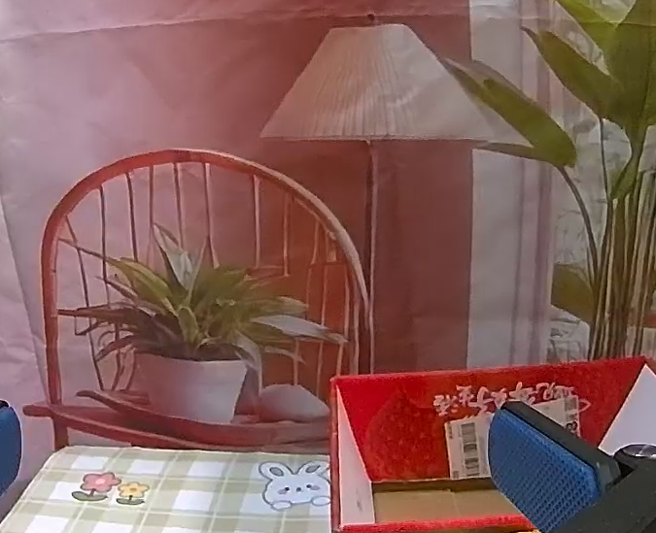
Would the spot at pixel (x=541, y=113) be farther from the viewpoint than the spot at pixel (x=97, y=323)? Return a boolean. False
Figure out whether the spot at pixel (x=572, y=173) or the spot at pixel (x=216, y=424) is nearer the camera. The spot at pixel (x=572, y=173).
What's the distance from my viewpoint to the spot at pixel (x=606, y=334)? 0.763 meters.
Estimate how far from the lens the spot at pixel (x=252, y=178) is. 0.764 meters.
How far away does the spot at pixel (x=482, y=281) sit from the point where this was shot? 0.766 meters.
